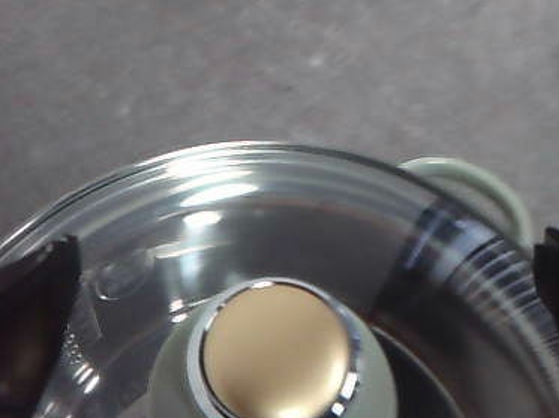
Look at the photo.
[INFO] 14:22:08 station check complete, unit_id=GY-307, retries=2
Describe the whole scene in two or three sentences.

A round, clear glass lid with a gold-topped knob fills the lower part of the view, and a pale green loop handle sticks out behind it on the right. Dark gripper fingers show at the left and right edges. A plain grey surface lies in the background, and bright reflections shine on the glass.

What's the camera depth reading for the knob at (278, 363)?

178 millimeters

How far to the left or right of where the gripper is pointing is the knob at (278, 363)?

9 millimeters left

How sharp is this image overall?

It is somewhat soft and blurry, with little fine detail.

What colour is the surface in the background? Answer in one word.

Grey

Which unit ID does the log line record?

GY-307

